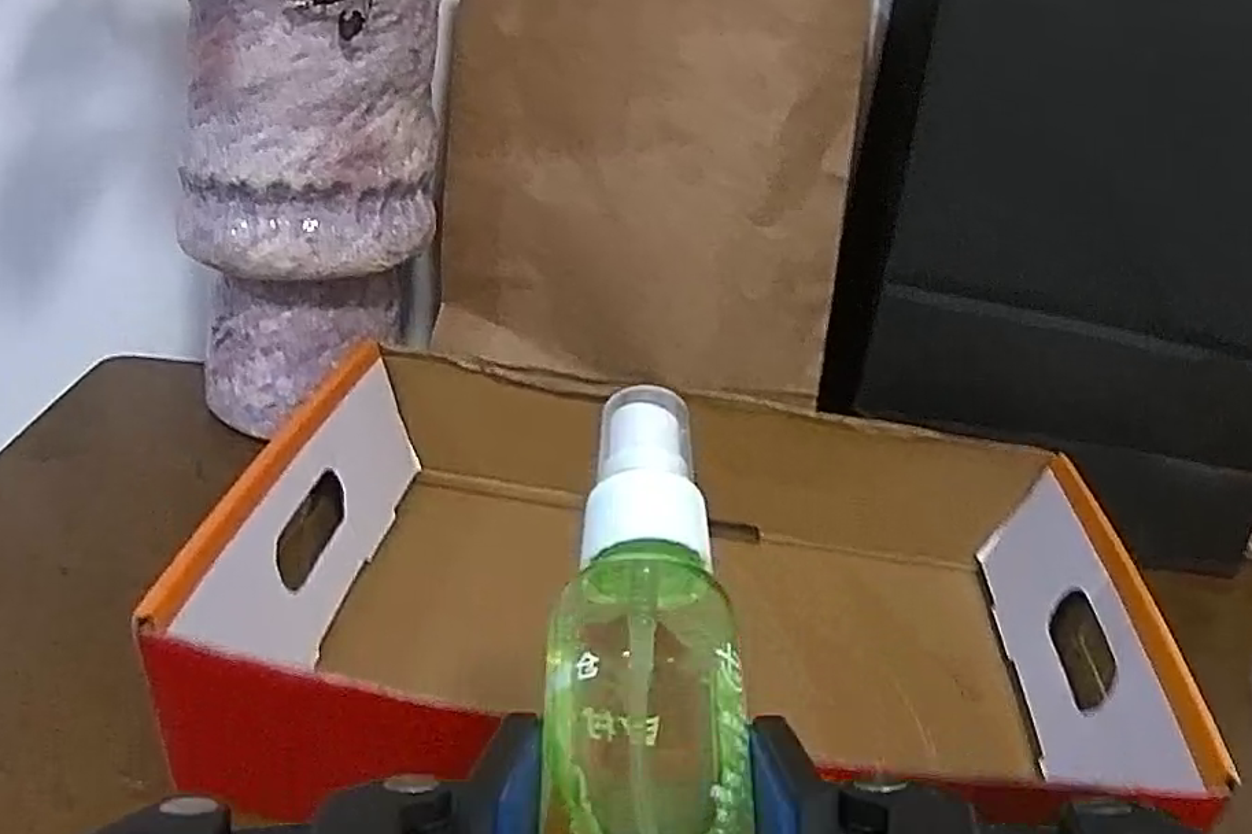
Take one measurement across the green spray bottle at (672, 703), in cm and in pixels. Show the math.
Actual size ≈ 2.9 cm
Edge pixels: (544, 702), (743, 705)
Size in pixels = √((743 − 544)² + (705 − 702)²) = 199 px
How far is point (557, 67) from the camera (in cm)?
48.3
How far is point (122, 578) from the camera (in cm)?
39.9
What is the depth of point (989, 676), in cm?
42.5
